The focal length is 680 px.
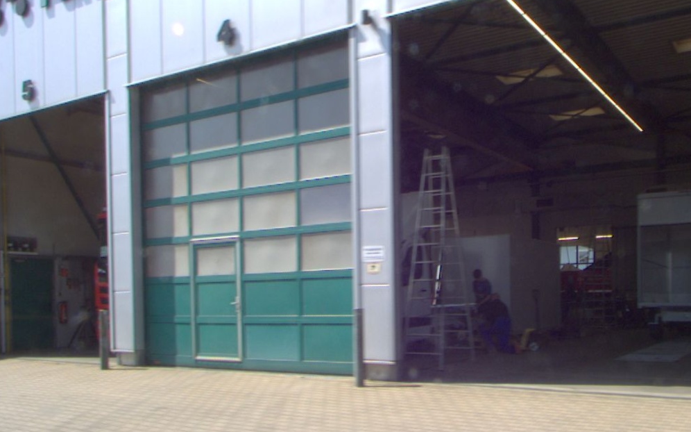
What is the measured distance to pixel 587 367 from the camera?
10352 mm

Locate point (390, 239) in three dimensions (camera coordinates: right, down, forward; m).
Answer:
(0.63, 0.31, 9.20)

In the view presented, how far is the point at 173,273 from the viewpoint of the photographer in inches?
474

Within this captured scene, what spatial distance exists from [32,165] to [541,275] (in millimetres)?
13910

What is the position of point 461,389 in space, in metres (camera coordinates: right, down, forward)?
(1.45, 2.07, 8.24)

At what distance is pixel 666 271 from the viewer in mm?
19152

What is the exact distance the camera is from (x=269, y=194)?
35.6 feet

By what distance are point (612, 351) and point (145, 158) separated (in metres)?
9.69

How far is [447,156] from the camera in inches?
437

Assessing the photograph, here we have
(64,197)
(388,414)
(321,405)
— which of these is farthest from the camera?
(64,197)

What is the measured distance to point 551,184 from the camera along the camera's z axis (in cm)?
2956

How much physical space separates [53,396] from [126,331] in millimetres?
3196

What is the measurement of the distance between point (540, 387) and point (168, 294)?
6743mm

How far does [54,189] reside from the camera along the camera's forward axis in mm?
18134

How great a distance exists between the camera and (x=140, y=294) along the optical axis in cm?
1228

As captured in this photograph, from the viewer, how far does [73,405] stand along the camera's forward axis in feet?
27.3

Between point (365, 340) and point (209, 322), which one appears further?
point (209, 322)

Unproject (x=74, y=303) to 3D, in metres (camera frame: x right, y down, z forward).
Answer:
(-7.00, 2.22, 18.08)

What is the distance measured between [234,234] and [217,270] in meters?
0.68

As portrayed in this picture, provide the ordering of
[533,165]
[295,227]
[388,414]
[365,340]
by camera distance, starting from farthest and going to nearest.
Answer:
[533,165] > [295,227] > [365,340] > [388,414]

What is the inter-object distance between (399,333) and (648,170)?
74.0 feet

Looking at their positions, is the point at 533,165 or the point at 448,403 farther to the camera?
the point at 533,165
